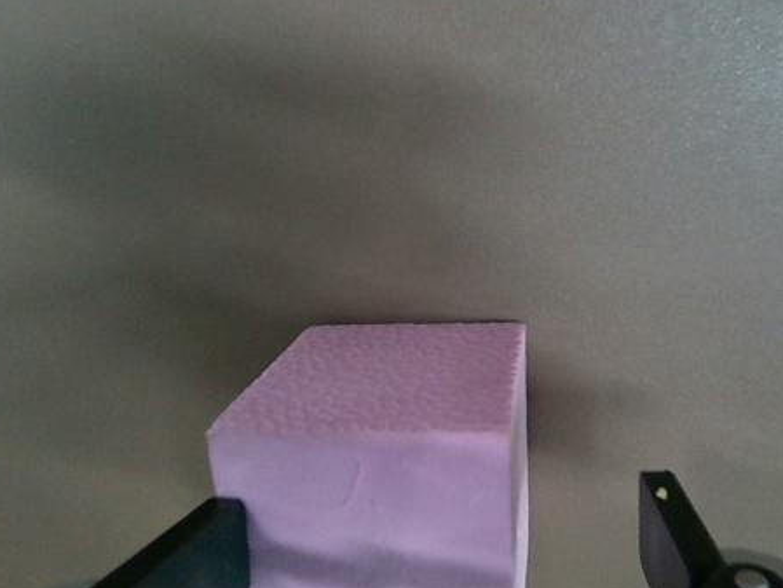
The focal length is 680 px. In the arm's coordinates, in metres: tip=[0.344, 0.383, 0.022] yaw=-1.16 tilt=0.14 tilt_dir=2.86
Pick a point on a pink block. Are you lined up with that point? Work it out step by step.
Pink block: pixel (372, 452)
Spot straight below the gripper: (442, 482)
Offset right in the image ≈ -0.008 m
Offset up in the image ≈ 0.027 m
Image right, in the arm's axes = (cos(yaw), sin(yaw)) = (cos(-1.16), sin(-1.16)) = (0.399, -0.917)
Image up, in the arm's axes = (-sin(yaw), cos(yaw)) = (0.917, 0.399)
Move = offset right × image right + offset up × image up = -0.008 × (0.399, -0.917) + 0.027 × (0.917, 0.399) = (0.022, 0.018) m
Goal = tip + move = (0.344, 0.383) + (0.022, 0.018) = (0.366, 0.401) m
Distance to move = √(0.022² + 0.018²) = 0.028 m
Lined up (within 0.02 m)? 0.028 ≥ 0.02, so no
